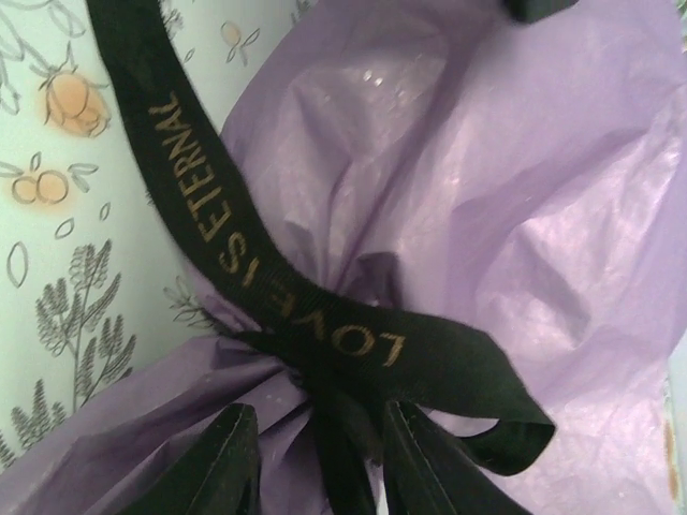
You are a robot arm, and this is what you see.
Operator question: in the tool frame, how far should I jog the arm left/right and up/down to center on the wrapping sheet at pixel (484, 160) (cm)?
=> Right: 3.9 cm, then up: 4.5 cm
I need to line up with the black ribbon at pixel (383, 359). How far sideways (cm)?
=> Right: 1.3 cm
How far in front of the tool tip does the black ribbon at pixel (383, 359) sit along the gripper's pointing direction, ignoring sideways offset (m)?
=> 0.016 m
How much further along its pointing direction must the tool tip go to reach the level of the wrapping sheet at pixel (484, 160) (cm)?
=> 4.5 cm
